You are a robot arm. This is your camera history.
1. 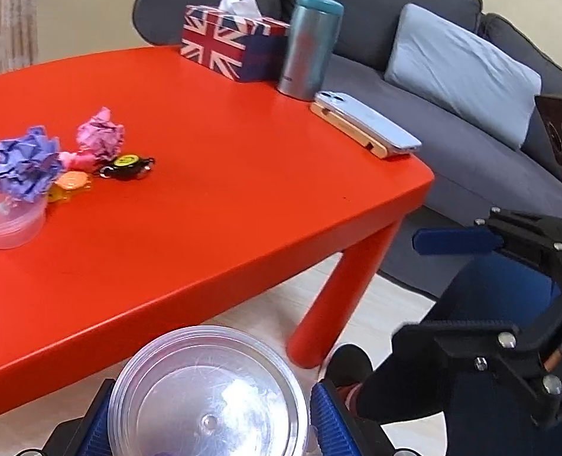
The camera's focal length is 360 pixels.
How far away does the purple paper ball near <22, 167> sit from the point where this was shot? 0.185 metres.
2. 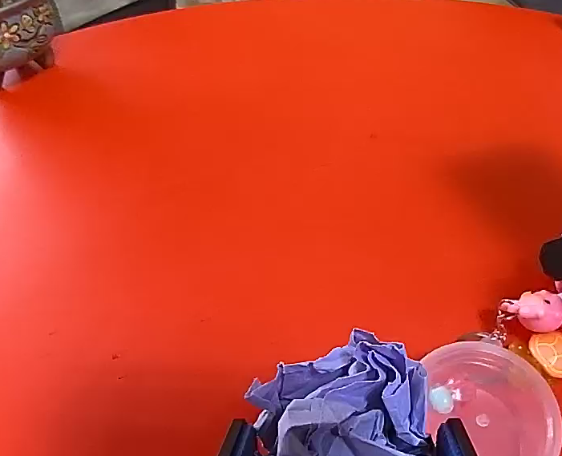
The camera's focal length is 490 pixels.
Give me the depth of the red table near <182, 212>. 0.241 metres.
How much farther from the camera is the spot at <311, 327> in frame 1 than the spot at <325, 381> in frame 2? 0.553 metres.
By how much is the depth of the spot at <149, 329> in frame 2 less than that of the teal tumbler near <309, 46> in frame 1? 0.266 metres.
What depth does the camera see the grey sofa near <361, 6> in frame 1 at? 0.984 metres.
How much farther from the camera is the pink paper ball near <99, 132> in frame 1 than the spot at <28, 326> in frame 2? 0.069 metres.
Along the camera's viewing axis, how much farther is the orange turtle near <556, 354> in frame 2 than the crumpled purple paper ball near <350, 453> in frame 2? 0.081 metres.
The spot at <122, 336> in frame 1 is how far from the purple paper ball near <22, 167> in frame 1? 0.126 metres.
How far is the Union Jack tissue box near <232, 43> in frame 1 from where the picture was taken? 0.486 metres.
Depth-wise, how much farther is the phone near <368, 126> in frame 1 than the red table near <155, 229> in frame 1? 0.194 metres.
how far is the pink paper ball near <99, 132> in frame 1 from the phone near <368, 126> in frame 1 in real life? 0.307 metres.
